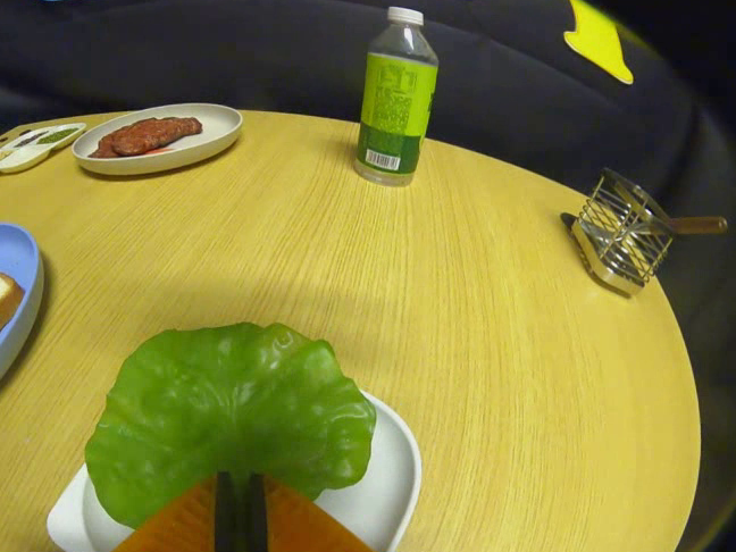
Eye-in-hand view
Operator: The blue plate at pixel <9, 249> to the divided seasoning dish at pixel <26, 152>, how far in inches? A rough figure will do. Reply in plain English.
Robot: Roughly 11 in in a straight line.
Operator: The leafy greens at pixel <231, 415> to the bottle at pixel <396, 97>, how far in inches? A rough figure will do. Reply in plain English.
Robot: Roughly 12 in in a straight line.
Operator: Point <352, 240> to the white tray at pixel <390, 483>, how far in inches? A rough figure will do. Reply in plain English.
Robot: Roughly 8 in in a straight line.
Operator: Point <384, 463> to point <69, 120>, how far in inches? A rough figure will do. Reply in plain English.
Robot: Roughly 30 in in a straight line.
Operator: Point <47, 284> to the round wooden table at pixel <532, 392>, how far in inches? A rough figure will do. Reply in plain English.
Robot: Roughly 13 in in a straight line.
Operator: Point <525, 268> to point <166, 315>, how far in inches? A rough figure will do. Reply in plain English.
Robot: Roughly 11 in in a straight line.
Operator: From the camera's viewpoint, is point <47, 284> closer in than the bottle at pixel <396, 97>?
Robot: yes
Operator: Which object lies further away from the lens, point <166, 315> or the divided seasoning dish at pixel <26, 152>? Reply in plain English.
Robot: It's the divided seasoning dish at pixel <26, 152>.
